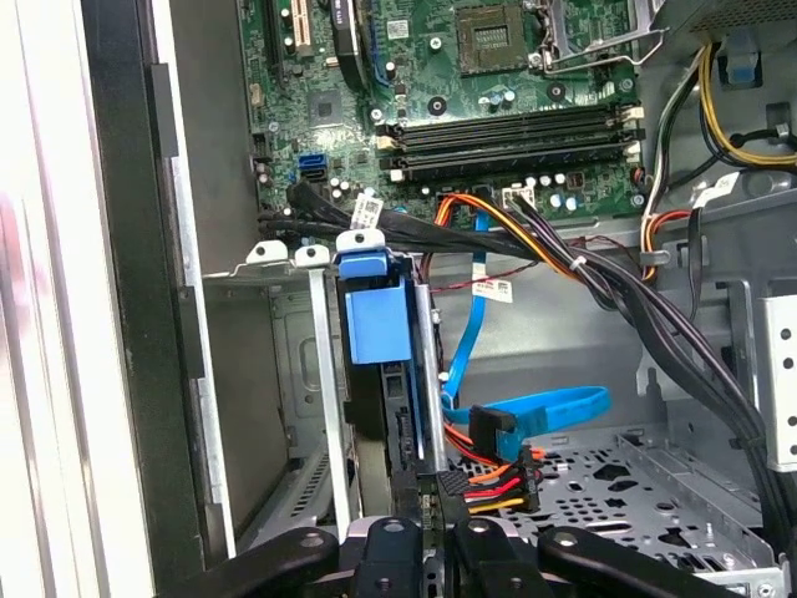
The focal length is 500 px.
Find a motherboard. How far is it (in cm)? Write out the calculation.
Position in the image: (405, 102)
Edge pixels: (249, 110), (640, 110)
Size in the image = 640 − 249 = 391 px
Physical size ≈ 24.2 cm
Distance from the camera = focal length × physical size / size in the image = 500 × 24.2 / 391 = 30.9 cm
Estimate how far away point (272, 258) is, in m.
0.177
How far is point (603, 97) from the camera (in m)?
0.309
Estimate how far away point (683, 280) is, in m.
0.261
